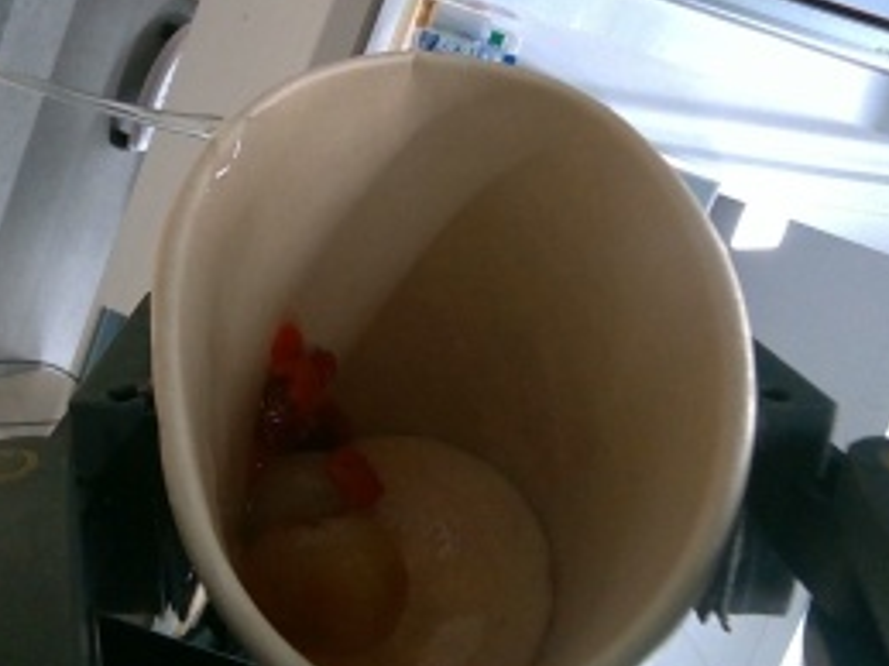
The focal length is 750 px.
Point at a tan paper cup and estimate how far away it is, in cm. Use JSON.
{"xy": [430, 207], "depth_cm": 11.4}
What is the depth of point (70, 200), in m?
1.878
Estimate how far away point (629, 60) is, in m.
1.392
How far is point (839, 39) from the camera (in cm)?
129.3
